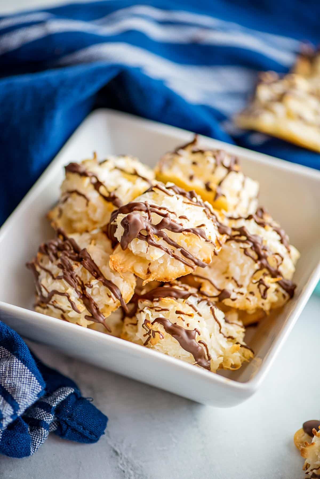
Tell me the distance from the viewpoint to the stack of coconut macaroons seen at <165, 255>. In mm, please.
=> 285 mm.
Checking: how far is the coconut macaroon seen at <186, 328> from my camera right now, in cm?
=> 28.8 cm.
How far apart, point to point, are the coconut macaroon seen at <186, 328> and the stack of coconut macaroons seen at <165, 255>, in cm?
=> 3.1 cm.
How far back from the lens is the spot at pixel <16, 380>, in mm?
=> 289 mm.
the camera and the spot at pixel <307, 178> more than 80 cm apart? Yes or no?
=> No.
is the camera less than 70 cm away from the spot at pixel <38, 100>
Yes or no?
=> Yes.
